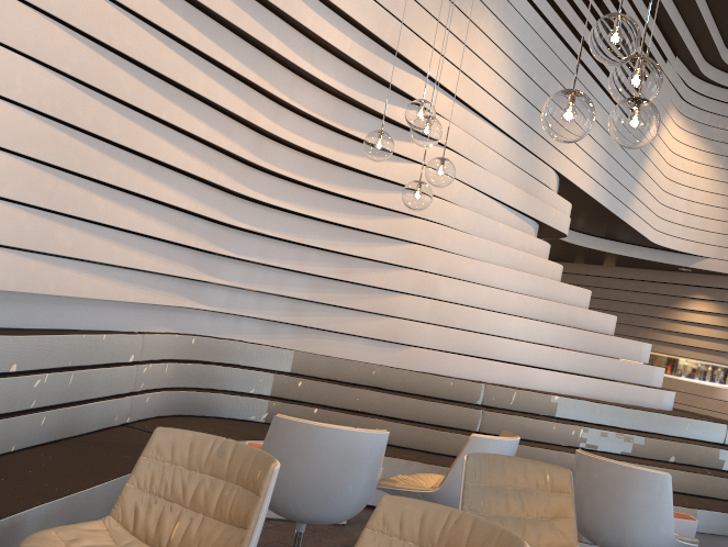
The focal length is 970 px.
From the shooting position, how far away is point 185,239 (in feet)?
17.8

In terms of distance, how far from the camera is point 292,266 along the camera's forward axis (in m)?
6.46

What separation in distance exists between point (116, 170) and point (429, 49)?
108 inches

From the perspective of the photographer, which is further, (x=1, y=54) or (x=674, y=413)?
(x=674, y=413)

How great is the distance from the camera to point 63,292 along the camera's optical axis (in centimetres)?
437

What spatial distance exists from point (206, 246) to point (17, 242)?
1885 mm

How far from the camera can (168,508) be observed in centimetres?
322

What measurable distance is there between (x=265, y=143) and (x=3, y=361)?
224 cm

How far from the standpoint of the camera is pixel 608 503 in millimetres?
4867

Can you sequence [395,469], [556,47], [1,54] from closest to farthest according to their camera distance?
[1,54]
[395,469]
[556,47]

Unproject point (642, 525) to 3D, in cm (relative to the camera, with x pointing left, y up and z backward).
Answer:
(-141, -127, -481)

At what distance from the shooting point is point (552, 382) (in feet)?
24.3

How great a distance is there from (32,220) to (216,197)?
168cm

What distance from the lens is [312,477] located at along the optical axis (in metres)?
4.19

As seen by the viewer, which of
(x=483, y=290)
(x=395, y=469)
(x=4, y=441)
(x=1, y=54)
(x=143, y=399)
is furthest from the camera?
(x=483, y=290)

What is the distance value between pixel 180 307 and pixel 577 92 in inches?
148

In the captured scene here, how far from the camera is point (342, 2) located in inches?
215

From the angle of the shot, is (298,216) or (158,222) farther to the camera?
(298,216)

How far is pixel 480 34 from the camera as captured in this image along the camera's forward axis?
7165mm

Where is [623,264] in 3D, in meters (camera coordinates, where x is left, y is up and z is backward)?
(-4.08, 0.14, -15.26)

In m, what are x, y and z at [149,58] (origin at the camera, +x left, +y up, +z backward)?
(0.96, 0.95, -4.40)

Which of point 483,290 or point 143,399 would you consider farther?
point 483,290

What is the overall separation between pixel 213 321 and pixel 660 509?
3075 millimetres
